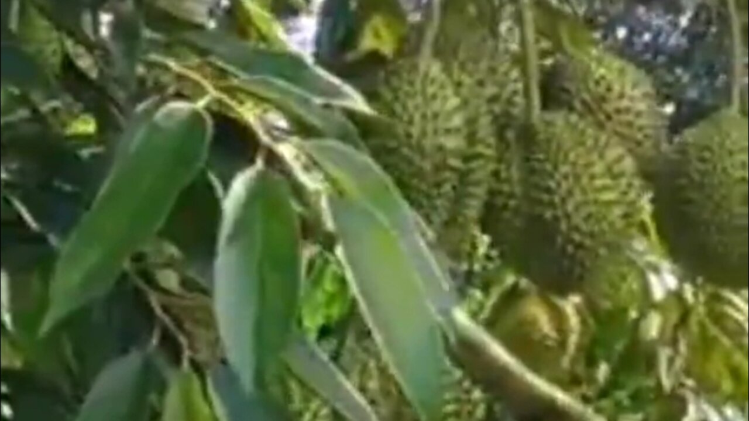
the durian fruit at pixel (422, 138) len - 0.7 feet
